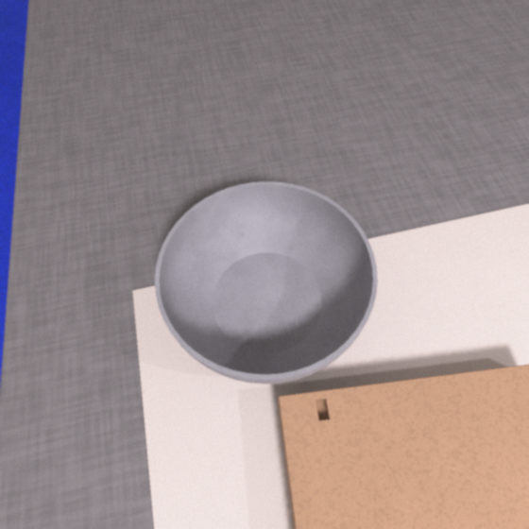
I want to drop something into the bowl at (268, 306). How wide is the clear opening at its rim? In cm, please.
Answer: 15.0
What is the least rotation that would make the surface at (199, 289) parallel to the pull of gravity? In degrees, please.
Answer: 49
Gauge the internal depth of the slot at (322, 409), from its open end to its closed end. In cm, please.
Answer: 0.9
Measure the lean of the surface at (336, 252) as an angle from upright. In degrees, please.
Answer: 34
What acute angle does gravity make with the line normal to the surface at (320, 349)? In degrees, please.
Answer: 49
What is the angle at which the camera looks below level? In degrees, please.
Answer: 61
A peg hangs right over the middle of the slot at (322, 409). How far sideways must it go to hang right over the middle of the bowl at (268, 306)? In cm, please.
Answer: 9.8
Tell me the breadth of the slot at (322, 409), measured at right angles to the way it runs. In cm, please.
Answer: 0.7
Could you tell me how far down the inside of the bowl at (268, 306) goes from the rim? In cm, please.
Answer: 5.5
